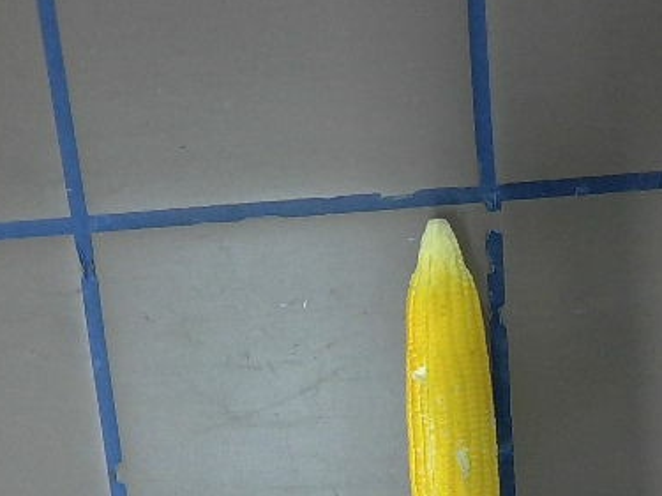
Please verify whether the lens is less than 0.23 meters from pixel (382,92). no
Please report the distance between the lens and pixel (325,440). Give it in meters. It's 0.494 meters away.
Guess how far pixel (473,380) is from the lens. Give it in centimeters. About 43.8 centimeters.
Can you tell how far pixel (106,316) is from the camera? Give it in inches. That's 19.6 inches.
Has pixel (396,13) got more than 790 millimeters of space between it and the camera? no
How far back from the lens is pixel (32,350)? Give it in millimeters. Roughly 505 millimeters from the viewpoint.
